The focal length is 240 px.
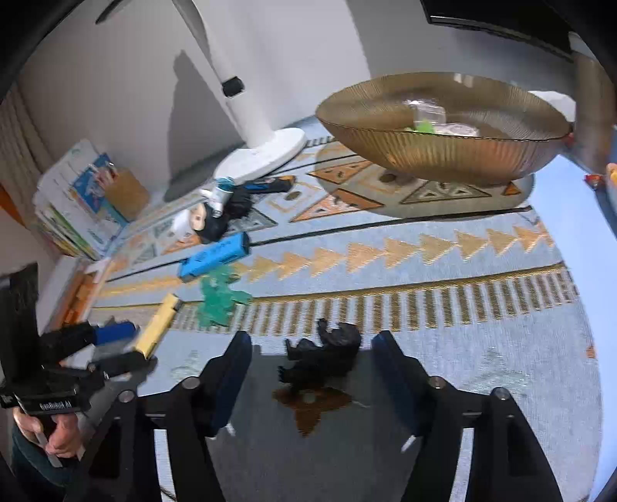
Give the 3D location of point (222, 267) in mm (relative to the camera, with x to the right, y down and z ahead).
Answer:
(-81, -6, 208)

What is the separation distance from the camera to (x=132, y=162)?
1.465ft

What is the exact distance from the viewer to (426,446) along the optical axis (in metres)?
0.045

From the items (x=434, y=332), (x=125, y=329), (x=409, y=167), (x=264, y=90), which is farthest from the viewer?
(x=264, y=90)

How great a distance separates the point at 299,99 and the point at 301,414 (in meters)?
0.445

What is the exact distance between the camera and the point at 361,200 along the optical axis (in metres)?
0.201

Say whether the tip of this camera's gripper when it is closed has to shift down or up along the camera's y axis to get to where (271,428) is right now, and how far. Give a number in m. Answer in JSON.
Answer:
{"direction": "down", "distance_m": 0.051}

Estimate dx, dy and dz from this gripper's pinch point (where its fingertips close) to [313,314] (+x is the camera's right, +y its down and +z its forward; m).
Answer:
(0.000, -0.011, 0.021)

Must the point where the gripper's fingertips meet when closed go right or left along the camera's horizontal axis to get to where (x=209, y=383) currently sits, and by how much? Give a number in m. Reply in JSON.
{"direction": "left", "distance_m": 0.035}

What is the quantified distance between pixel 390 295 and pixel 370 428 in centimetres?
7.8

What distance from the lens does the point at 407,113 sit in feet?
0.842

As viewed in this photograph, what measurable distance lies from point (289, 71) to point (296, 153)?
17.2 centimetres

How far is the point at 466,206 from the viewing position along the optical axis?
0.157 metres

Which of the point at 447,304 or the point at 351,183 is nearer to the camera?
the point at 447,304

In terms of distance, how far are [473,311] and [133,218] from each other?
0.683 meters

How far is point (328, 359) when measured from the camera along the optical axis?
0.114 m

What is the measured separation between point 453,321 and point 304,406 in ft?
0.314

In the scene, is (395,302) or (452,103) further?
(452,103)

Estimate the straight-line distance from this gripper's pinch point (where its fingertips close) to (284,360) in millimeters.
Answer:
25

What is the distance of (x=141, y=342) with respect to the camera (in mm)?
176

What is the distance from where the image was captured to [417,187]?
7.36 inches

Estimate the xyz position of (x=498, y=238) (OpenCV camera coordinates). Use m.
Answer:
(0.134, -0.025, 0.130)

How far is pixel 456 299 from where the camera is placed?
0.396 feet

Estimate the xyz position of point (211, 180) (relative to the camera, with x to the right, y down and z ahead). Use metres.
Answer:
(-0.176, -0.165, 0.376)

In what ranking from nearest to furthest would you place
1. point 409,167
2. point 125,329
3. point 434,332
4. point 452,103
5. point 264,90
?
point 434,332 < point 409,167 < point 125,329 < point 452,103 < point 264,90

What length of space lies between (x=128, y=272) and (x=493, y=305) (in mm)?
446

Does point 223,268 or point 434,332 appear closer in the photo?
point 434,332
